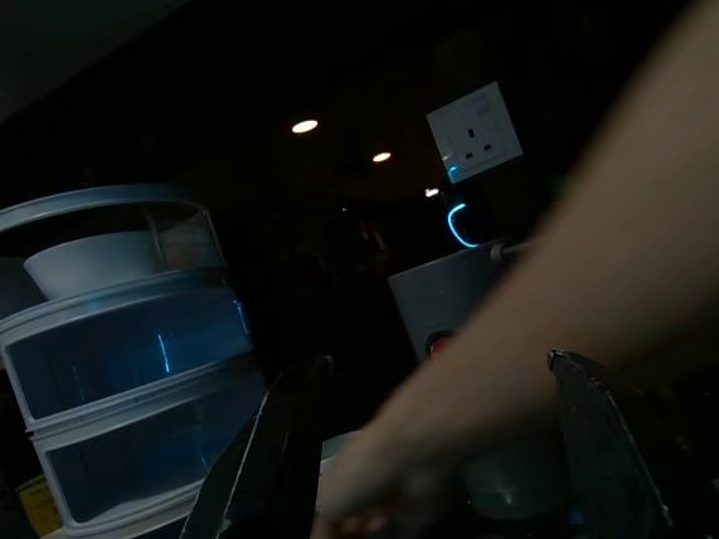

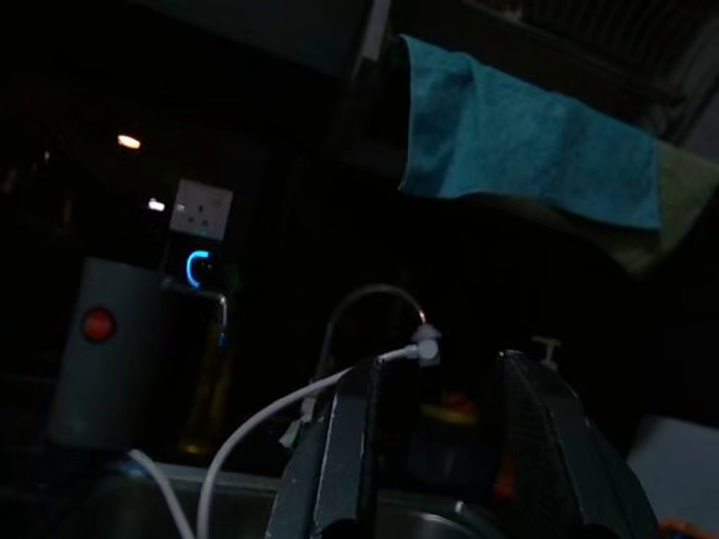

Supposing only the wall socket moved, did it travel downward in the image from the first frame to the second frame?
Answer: yes
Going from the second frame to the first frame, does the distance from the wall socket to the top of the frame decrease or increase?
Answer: decrease
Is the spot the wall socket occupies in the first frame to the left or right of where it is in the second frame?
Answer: right
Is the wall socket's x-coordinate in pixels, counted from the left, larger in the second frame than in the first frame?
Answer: no
